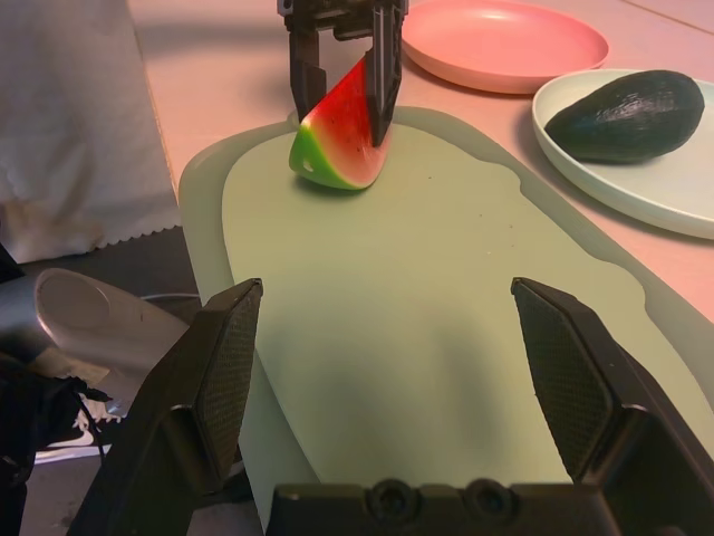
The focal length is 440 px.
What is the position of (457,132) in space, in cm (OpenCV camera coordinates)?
(7.0, -8.8, 28.6)

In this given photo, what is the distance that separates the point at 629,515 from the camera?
7.8 cm

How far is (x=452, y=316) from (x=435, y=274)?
0.081 feet

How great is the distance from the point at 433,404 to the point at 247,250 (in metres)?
0.109

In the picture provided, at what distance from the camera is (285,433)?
0.151 meters

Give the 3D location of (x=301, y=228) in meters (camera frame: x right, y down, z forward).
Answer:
(-0.025, -0.020, 0.221)

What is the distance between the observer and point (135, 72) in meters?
0.920

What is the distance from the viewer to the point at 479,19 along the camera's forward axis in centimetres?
40.4

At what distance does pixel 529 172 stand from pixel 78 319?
37.8 centimetres

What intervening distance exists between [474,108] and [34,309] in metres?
0.374

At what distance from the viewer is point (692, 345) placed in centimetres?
18.0

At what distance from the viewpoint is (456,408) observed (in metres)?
0.160

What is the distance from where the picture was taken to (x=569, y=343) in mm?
95

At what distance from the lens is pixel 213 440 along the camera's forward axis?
0.276ft

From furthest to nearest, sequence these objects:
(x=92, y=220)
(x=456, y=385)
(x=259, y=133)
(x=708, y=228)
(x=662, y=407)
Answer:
(x=92, y=220)
(x=259, y=133)
(x=708, y=228)
(x=456, y=385)
(x=662, y=407)

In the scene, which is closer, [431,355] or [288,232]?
[431,355]

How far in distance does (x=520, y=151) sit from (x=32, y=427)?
389 mm

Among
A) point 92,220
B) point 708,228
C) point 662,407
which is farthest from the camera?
point 92,220

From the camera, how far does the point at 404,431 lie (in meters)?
0.153

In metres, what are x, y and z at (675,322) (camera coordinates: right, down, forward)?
(0.140, 0.024, 0.187)

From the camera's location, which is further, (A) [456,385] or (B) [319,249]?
(B) [319,249]

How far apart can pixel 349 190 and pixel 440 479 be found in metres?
0.153

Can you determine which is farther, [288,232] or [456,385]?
[288,232]
